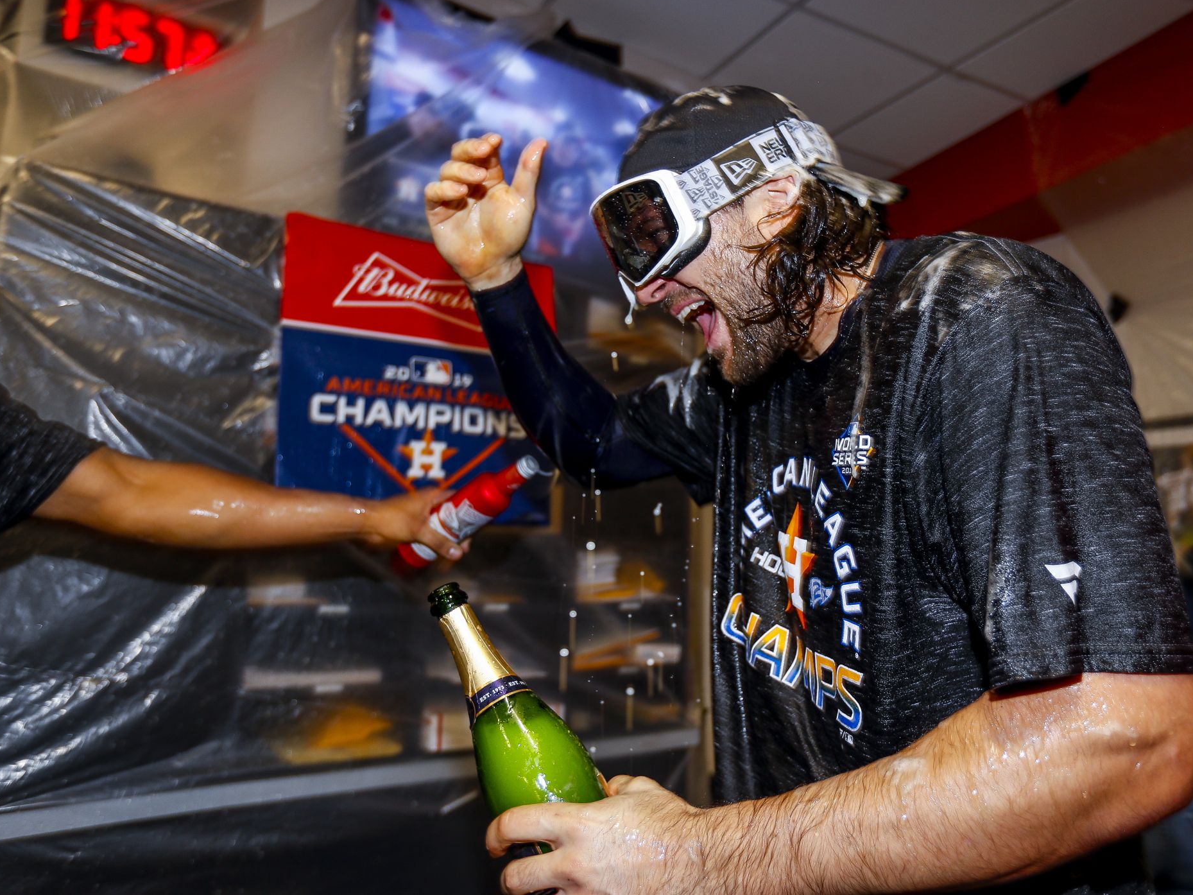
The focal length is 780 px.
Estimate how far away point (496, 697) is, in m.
0.94
